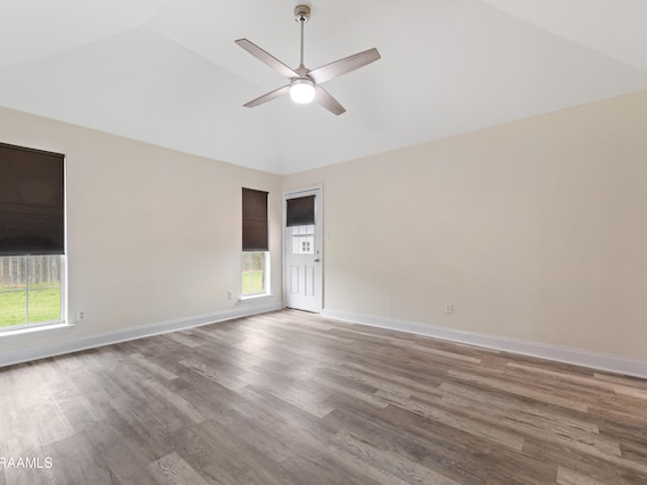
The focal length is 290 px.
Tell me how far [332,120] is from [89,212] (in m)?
3.39

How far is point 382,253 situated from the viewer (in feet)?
14.9

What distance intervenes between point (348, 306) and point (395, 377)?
7.03ft

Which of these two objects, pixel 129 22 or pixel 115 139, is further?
pixel 115 139

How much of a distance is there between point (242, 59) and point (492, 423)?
4180 millimetres

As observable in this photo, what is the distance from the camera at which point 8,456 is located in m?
1.67

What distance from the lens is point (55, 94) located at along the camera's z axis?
304cm

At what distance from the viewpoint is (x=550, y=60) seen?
2.84 m

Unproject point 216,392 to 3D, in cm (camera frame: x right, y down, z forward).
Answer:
(-90, 127, 246)

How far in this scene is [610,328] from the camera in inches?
118

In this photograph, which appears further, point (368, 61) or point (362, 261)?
point (362, 261)

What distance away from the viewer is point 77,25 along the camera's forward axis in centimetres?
232

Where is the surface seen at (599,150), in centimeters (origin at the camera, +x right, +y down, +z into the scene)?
(277, -93, 304)

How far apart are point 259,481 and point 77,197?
11.9ft

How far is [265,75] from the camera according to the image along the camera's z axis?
367cm

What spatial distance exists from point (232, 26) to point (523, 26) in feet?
8.83

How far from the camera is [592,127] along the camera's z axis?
3074 millimetres

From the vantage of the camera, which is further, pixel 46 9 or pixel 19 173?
pixel 19 173

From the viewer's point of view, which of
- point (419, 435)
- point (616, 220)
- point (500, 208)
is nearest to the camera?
point (419, 435)

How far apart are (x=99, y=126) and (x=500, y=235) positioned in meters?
5.03

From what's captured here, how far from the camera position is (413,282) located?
4.22 metres

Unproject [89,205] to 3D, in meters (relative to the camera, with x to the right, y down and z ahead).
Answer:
(-2.84, -0.45, 3.48)

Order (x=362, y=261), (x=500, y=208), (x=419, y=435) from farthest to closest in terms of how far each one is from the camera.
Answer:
1. (x=362, y=261)
2. (x=500, y=208)
3. (x=419, y=435)
